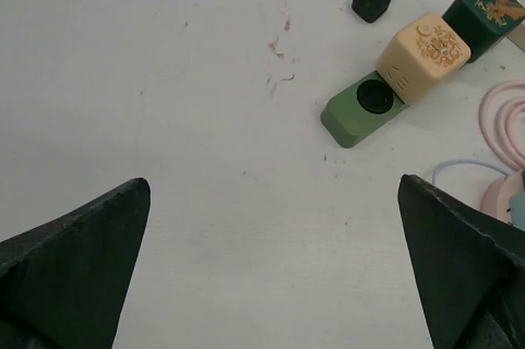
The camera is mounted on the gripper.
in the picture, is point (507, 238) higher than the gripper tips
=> No.
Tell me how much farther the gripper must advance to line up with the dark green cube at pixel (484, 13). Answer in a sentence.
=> The dark green cube at pixel (484, 13) is 25.7 cm ahead.
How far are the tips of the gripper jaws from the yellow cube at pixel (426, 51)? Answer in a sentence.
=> Distance is 26.2 cm.
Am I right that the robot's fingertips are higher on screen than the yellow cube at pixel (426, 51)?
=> No.
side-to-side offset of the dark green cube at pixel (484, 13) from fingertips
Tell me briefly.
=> Around 18.7 cm right.
